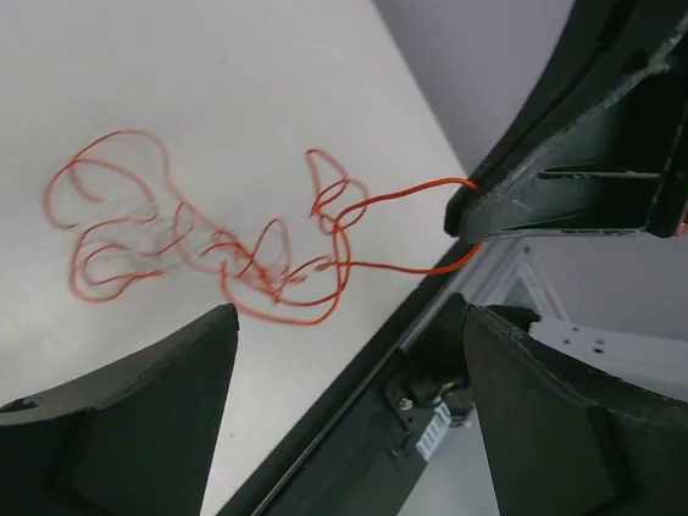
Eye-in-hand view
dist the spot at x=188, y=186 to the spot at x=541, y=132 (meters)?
0.356 meters
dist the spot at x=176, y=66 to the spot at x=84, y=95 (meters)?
0.096 meters
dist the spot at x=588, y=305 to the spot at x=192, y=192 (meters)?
0.673 meters
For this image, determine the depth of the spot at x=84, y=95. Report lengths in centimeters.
40.9 centimeters
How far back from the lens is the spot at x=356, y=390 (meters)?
0.534 meters
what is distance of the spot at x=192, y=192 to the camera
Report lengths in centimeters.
45.3 centimeters
